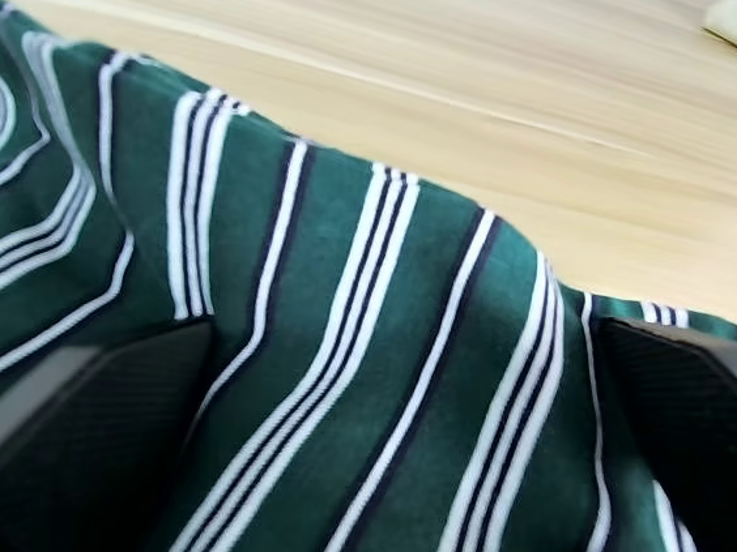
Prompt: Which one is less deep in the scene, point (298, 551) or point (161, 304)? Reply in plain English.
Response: Looking at point (298, 551) and point (161, 304), what sits nearer the lens is point (298, 551).

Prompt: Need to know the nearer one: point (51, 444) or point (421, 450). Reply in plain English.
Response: Of point (421, 450) and point (51, 444), the one nearer the lens is point (51, 444).

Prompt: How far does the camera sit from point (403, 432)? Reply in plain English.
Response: The camera sees point (403, 432) at a depth of 7.5 cm.

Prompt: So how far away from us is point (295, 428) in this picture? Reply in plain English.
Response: The distance between the lens and point (295, 428) is 7.4 cm.

